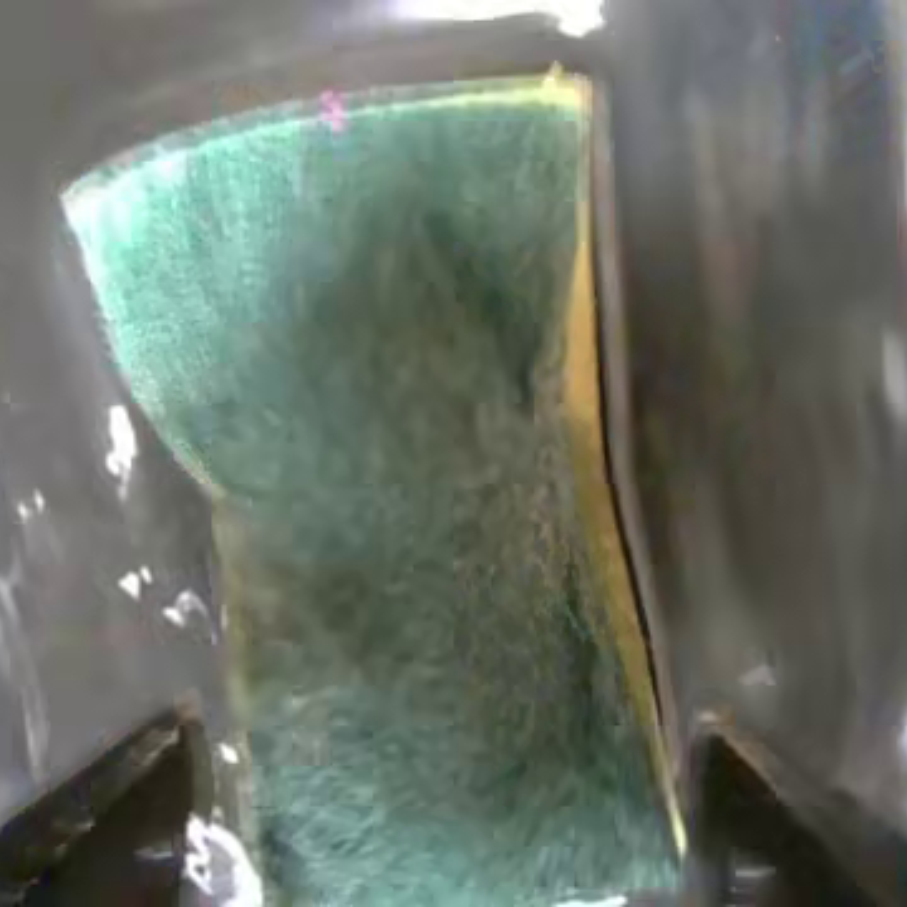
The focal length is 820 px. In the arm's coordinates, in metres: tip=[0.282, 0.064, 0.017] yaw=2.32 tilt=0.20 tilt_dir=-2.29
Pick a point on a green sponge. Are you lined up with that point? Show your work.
Green sponge: pixel (379, 505)
Going straight down, the gripper lands at: (449, 649)
Gap right in the picture: about -0.007 m
Gap up in the picture: about 0.029 m
Picture right, in the arm's axes = (cos(yaw), sin(yaw)) = (cos(2.32), sin(2.32)) = (-0.681, 0.732)
Picture up, in the arm's axes = (-sin(yaw), cos(yaw)) = (-0.732, -0.681)
Move = gap right * picture right + gap up * picture up = -0.007 * (-0.681, 0.732) + 0.029 * (-0.732, -0.681) = (-0.016, -0.025) m
Goal = tip + move = (0.282, 0.064) + (-0.016, -0.025) = (0.266, 0.039) m
Length of the move = sqrt((-0.016)^2 + (-0.025)^2) = 0.030 m
Lined up (within 0.02 m)? 0.030 >= 0.02, so no
